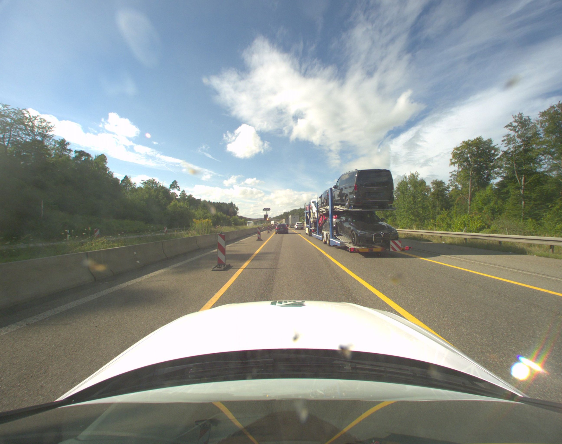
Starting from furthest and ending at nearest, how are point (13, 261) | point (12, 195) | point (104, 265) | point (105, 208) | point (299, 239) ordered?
point (105, 208)
point (12, 195)
point (299, 239)
point (104, 265)
point (13, 261)

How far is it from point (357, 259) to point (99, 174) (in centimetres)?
6378

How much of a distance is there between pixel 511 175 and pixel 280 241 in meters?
65.0

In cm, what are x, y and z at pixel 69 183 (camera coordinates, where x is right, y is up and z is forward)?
(-4558, 774, 4444)

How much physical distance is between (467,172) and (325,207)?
71976 mm

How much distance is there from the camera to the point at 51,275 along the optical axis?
4917mm

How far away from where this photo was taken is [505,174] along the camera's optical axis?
5409 centimetres

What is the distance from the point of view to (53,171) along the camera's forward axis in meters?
42.9

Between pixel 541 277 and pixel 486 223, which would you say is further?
pixel 486 223

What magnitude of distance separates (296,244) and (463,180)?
76690 millimetres

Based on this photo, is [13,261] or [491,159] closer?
[13,261]

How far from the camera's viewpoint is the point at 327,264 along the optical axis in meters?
7.52

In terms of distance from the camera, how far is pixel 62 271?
517 cm

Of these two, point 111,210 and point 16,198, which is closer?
point 16,198

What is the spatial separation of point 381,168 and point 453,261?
171 inches

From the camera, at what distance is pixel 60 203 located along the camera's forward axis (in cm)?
3819

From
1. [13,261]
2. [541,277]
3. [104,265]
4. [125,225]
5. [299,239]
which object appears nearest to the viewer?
[13,261]

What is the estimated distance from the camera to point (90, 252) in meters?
5.95

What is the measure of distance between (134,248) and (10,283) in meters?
3.46

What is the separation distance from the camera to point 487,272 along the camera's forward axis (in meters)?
5.94

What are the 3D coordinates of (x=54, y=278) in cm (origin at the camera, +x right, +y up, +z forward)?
(-545, -134, 499)

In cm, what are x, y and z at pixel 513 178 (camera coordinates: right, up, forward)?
(6293, 1157, 5788)

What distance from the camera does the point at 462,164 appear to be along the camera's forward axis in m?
64.1
